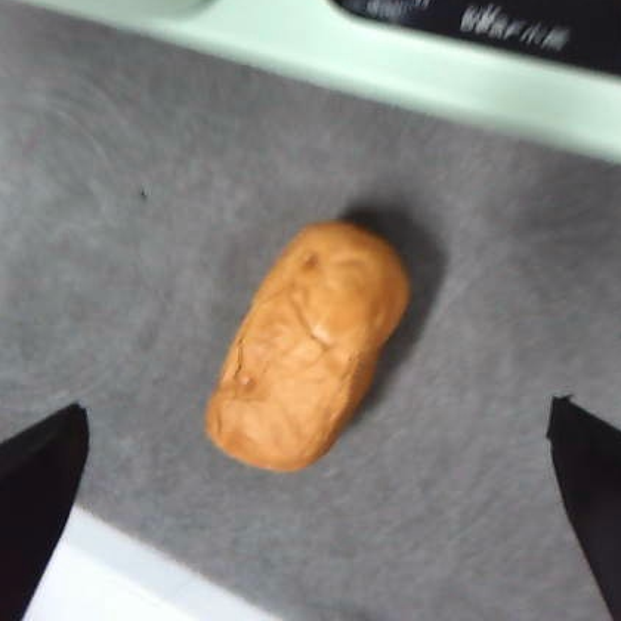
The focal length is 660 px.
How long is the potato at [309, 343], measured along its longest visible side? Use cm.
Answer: Looks like 8.9 centimeters.
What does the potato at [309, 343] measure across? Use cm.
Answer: Just about 4.9 centimeters.
